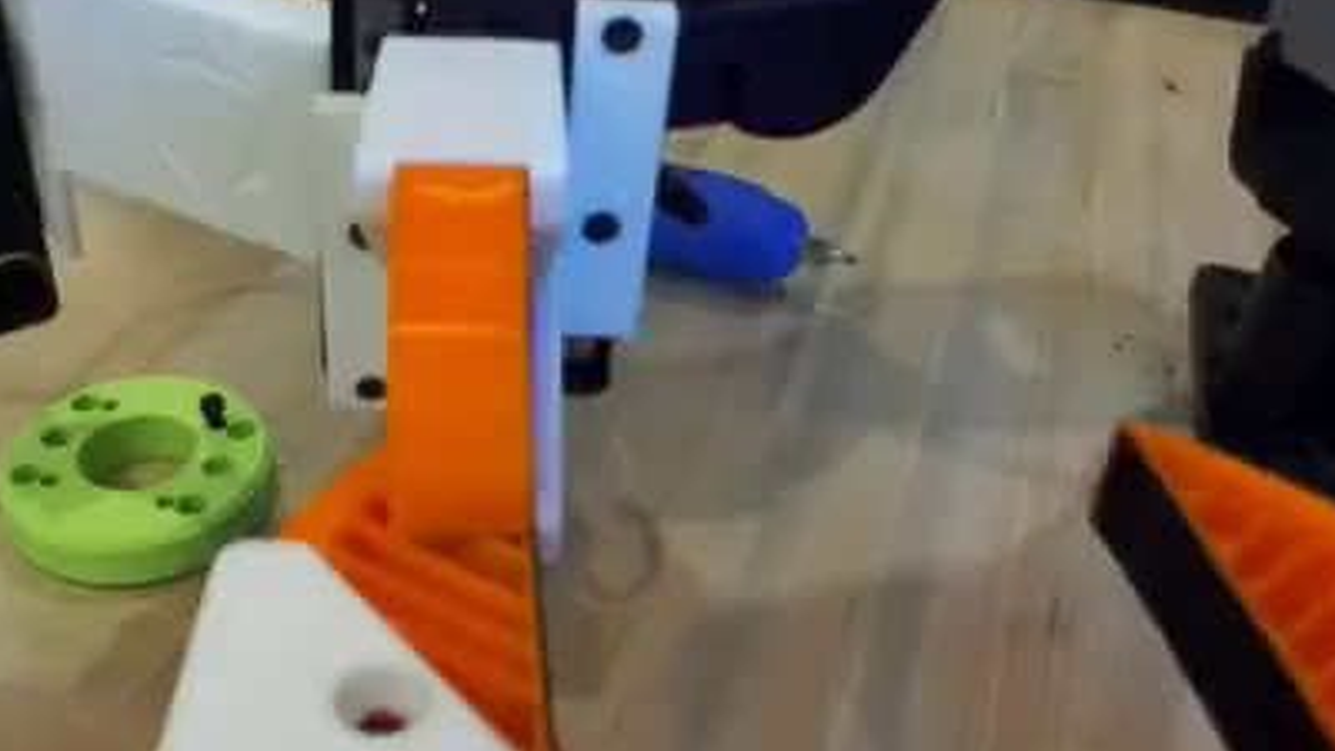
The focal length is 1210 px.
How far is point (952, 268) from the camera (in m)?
0.56
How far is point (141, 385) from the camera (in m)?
0.43
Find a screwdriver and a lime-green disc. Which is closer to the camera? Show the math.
Screwdriver: pixel (732, 221), depth ≈ 51.3 cm
Lime-green disc: pixel (135, 475), depth ≈ 42.2 cm
Comparison: 42.2 < 51.3
Answer: lime-green disc
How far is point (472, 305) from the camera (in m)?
0.17
